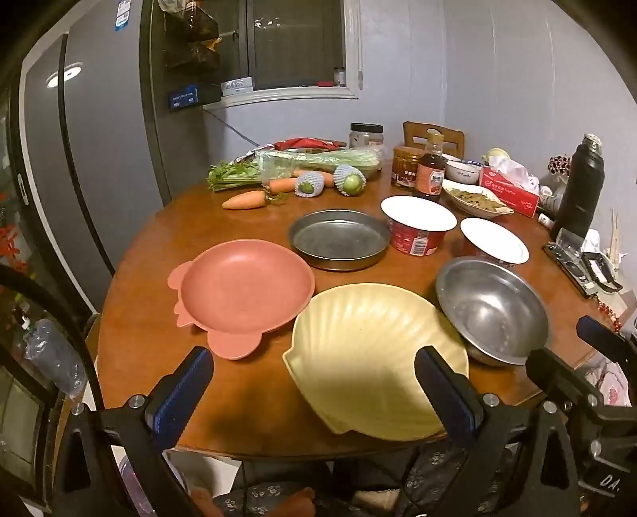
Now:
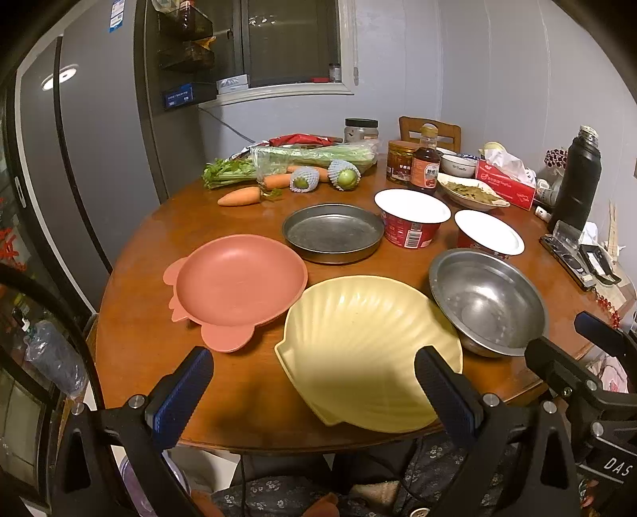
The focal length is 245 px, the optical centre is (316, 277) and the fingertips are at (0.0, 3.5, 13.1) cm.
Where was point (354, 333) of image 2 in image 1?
[361, 340]
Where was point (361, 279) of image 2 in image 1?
[369, 287]
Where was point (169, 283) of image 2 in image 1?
[173, 287]
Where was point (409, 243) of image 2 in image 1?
[415, 251]
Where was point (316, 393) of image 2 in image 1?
[324, 401]
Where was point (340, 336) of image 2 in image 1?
[347, 344]
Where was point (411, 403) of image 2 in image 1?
[418, 412]
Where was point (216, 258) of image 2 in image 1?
[222, 263]
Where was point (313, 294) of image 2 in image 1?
[321, 302]
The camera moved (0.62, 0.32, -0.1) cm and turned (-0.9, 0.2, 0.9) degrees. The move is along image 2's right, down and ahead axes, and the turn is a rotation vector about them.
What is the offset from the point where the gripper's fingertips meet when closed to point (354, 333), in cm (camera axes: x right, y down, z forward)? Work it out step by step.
Same point in image 1: (361, 340)
Lens distortion: small
With the camera's turn undone = (361, 340) rotated by (0.9, -0.2, -0.9) degrees = (361, 335)
Shift in x = 361 - 354 = 7 px, too small to triangulate
Depth ≈ 21.1 cm
Right of the camera = (x - centre x) · depth / focal length = (354 - 316) · 21.1 / 245 = 3.3 cm
Down from the camera = (y - centre y) · depth / focal length = (333 - 277) · 21.1 / 245 = 4.8 cm
From the fingertips = (right, down, depth) - fingertips = (3.3, 4.8, 21.1) - (0.0, 3.5, 13.1) = (3.3, 1.3, 8.0) cm
Between the fingers? no
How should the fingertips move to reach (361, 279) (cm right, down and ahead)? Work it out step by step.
Same point in image 1: (369, 287)
Lens distortion: small
With the camera's turn undone = (369, 287) rotated by (0.9, -0.2, -0.9) degrees = (368, 282)
Shift in x = 368 - 361 = 7 px, too small to triangulate
Depth ≈ 23.4 cm
Right of the camera = (x - centre x) · depth / focal length = (361 - 316) · 23.4 / 245 = 4.3 cm
Down from the camera = (y - centre y) · depth / focal length = (279 - 277) · 23.4 / 245 = 0.2 cm
From the fingertips = (right, down, depth) - fingertips = (4.3, 0.2, 23.4) - (0.0, 3.5, 13.1) = (4.3, -3.3, 10.3) cm
Between the fingers? no
